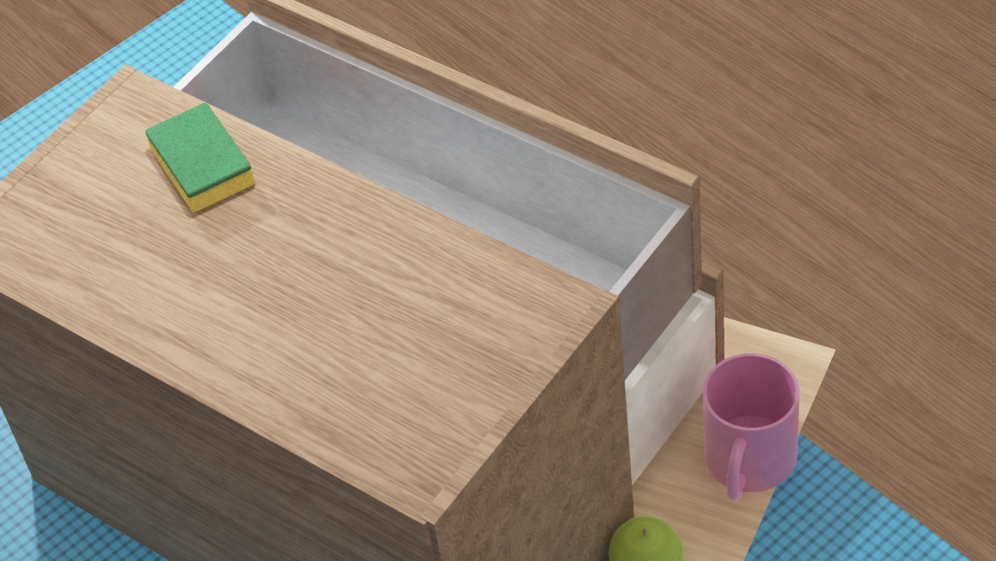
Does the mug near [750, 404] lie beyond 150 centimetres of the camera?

Yes.

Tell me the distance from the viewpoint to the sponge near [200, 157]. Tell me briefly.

Estimated at 172 centimetres.

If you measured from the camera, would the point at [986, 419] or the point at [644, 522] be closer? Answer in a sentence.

The point at [644, 522] is closest.

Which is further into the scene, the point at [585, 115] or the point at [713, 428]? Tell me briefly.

The point at [585, 115].

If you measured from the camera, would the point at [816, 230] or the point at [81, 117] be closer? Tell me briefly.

The point at [81, 117], I think.

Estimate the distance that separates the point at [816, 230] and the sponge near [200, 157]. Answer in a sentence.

My estimate is 132 centimetres.

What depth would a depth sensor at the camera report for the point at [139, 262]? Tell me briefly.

Roughly 169 centimetres.

